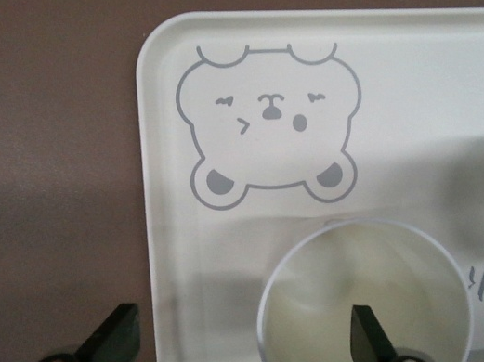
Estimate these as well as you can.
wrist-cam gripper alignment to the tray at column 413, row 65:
9.5 centimeters right / 13.0 centimeters up
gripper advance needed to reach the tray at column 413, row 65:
5.5 centimeters
